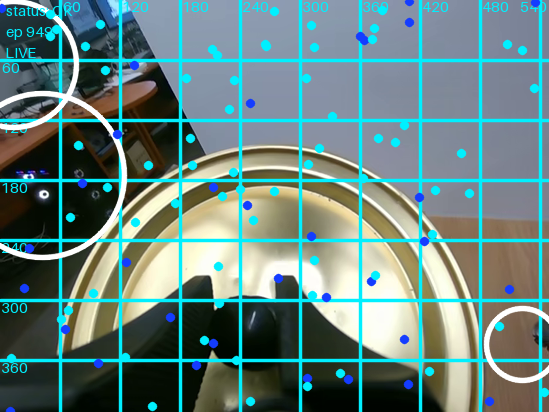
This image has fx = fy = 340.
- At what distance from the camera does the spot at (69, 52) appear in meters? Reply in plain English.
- Somewhere near 2.20 m.
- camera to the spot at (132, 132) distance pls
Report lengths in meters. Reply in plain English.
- That's 2.28 m.
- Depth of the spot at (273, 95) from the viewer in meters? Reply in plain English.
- That's 0.53 m.
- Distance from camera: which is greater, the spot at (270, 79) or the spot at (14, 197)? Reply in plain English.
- The spot at (14, 197) is the more distant one.
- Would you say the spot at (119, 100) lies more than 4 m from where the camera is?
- No.
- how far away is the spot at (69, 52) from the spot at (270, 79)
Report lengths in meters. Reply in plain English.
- I get 2.33 m.
